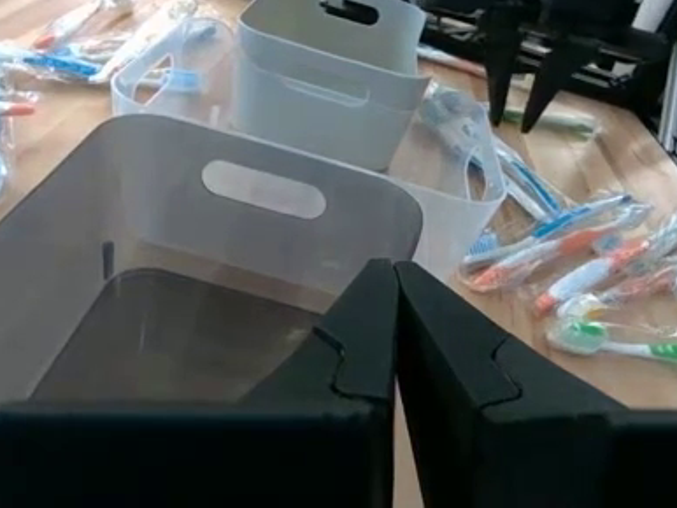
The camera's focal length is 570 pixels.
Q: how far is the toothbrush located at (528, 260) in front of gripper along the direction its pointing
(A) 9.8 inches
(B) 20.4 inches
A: A
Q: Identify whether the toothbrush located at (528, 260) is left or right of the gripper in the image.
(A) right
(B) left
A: A
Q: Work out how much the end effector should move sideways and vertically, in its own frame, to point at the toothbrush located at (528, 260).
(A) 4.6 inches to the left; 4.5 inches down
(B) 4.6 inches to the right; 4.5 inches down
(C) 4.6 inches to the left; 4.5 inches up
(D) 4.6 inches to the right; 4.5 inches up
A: B
